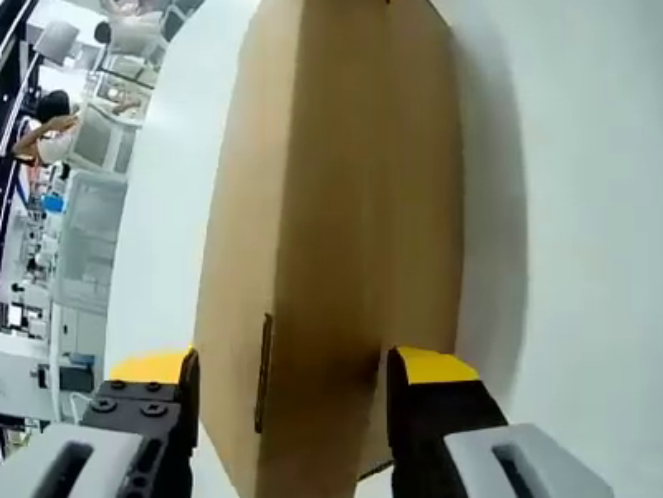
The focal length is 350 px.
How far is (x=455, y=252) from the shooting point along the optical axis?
0.199m

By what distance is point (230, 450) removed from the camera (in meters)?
0.115

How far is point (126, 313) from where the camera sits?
666 mm

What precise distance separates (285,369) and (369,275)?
0.042 m

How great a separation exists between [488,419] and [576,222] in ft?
0.479

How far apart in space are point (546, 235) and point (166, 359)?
0.640 feet

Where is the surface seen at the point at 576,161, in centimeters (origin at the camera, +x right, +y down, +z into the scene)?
(14.6, -4.4, 16.4)

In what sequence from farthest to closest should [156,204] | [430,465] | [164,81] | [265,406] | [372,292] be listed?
[164,81] → [156,204] → [372,292] → [265,406] → [430,465]

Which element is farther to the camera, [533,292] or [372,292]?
[533,292]

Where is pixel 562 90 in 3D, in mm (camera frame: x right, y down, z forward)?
(152, -92, 169)

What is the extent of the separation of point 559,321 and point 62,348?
3494 mm

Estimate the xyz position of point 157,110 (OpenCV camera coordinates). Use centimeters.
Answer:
(-44.8, -35.5, 77.3)

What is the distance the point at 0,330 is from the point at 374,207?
6.048 m

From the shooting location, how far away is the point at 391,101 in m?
0.135

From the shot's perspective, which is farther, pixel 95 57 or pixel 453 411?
pixel 95 57

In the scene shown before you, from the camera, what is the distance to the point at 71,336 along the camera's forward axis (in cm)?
240.7

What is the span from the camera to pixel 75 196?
0.915m

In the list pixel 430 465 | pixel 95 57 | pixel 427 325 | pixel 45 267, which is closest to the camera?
pixel 430 465

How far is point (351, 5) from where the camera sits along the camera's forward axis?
0.126 m

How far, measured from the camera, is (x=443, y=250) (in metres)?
0.186

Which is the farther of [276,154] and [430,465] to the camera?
[276,154]

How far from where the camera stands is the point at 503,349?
0.183m

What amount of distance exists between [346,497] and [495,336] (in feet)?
0.416
